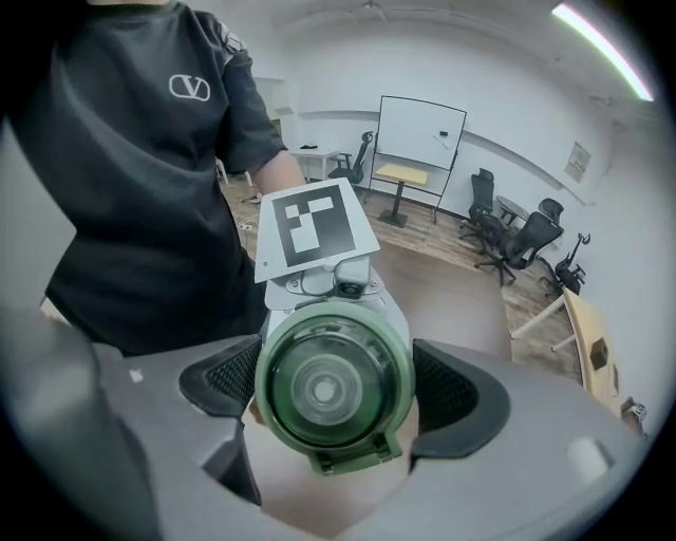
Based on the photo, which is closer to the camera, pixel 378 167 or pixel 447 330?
pixel 447 330

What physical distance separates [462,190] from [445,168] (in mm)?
569

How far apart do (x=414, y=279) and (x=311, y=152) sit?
2.96 m

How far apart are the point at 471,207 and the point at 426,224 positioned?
82.2 centimetres

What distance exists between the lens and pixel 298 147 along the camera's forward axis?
2976 millimetres

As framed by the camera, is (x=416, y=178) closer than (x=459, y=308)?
No

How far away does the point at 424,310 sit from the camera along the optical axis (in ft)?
1.75

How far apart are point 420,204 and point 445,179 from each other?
679 mm

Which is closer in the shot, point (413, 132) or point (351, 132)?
point (413, 132)

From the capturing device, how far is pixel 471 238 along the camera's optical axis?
215.0cm

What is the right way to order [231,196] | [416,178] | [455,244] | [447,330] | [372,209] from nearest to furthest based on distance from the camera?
[447,330], [416,178], [455,244], [372,209], [231,196]

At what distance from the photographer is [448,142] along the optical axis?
1.68 meters

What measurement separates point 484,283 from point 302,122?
149.28 inches

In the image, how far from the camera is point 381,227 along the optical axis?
2.23 meters

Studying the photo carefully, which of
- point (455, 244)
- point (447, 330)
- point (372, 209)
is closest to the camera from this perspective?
point (447, 330)

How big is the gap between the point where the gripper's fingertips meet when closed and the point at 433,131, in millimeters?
2880

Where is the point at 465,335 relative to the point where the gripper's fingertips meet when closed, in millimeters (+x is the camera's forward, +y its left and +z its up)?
(355, -479, -209)

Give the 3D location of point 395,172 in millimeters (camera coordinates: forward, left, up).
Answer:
(1819, -760, 1177)

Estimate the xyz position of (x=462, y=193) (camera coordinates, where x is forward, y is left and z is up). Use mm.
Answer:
(2202, -2172, 1216)

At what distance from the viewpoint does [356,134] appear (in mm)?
2370

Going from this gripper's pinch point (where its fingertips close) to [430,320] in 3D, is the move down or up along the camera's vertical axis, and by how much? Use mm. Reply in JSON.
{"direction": "down", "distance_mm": 151}

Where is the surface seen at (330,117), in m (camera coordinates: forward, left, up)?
(2.300, 0.117, 2.674)

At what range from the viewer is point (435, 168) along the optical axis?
2.09 metres

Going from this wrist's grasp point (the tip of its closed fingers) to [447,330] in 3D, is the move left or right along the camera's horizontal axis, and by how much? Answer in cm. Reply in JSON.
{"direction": "right", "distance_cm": 40.9}

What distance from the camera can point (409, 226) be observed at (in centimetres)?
227.4

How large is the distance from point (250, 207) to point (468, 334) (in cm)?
320.4

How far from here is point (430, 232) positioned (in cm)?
218.7
